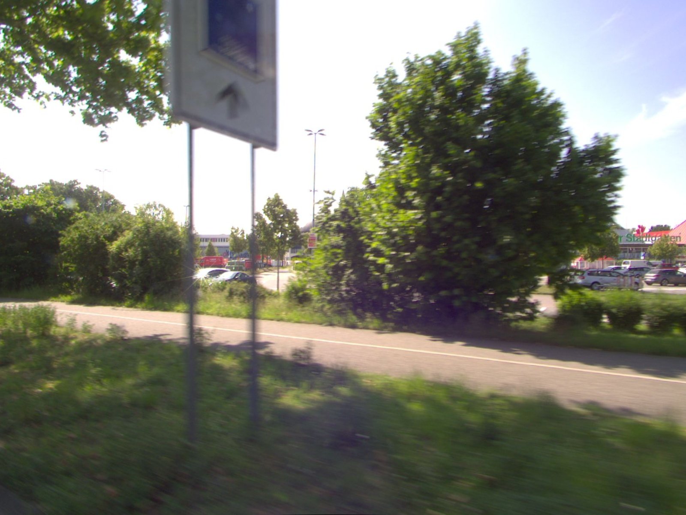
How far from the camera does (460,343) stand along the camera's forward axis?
8.17m

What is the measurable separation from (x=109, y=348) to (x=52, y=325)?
7.39ft

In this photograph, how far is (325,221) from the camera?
1189 cm

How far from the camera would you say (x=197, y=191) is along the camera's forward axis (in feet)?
9.52

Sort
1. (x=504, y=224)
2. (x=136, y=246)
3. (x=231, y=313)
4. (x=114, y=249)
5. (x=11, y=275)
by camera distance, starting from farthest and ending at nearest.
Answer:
(x=11, y=275)
(x=114, y=249)
(x=136, y=246)
(x=231, y=313)
(x=504, y=224)

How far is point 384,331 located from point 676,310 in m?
8.25

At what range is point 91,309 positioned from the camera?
45.9 feet

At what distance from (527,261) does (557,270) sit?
5.75 ft

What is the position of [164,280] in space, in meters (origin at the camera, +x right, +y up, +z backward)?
(-7.09, -0.90, -16.49)

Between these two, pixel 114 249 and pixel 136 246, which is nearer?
pixel 136 246

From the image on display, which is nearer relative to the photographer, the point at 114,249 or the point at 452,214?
the point at 452,214

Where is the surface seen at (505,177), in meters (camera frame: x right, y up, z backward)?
(3.61, 1.70, -9.51)

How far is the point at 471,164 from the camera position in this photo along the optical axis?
8.62 metres

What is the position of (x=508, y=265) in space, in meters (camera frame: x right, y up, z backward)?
(3.40, -0.15, -8.78)

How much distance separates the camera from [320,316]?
425 inches

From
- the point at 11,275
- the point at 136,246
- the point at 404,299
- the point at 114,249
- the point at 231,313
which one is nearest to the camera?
the point at 404,299

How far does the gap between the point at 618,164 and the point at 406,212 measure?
507 centimetres

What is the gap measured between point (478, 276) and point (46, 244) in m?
23.1

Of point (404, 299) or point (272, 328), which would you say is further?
point (404, 299)

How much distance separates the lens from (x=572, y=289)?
39.0 feet

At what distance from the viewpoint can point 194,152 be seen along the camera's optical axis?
2.93 meters

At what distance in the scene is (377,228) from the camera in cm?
1015

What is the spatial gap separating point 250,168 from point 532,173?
20.9 feet
